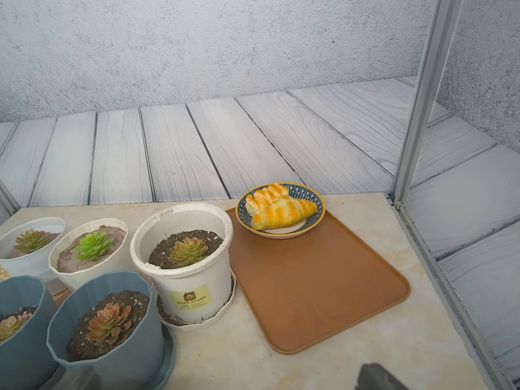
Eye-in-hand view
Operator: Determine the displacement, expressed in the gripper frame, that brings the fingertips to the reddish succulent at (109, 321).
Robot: left by 0.167 metres, down by 0.194 metres, forward by 0.204 metres
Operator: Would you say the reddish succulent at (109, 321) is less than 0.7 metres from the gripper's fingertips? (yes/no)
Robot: yes
